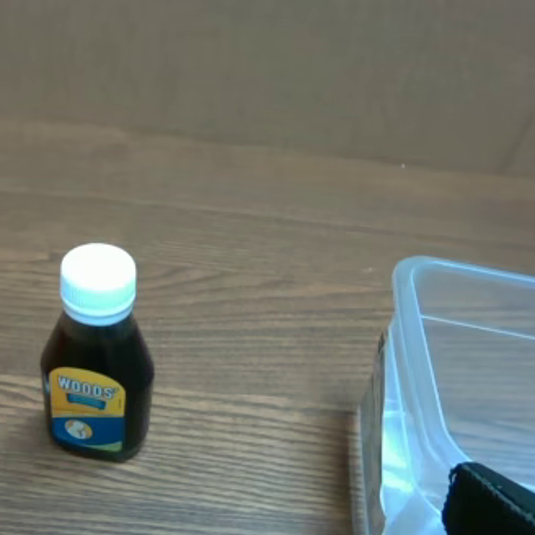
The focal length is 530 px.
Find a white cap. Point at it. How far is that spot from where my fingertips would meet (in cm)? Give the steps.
Where the fingertips would meet: at (185, 482), depth ≈ 9.5 cm
White cap: at (97, 287), depth ≈ 20.2 cm
Ahead = object depth − fingertip depth = 20.2 − 9.5 = 10.7 cm
Right of the fingertips ≈ -3.5 cm
Down from the fingertips ≈ -3.6 cm
Straight-line distance = √(ahead² + right² + down²) = √(10.7² + (-3.5)² + (-3.6)²) = 11.8 cm
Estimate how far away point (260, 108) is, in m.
0.568
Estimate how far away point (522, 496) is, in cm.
7.7
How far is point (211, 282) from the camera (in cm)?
39.2
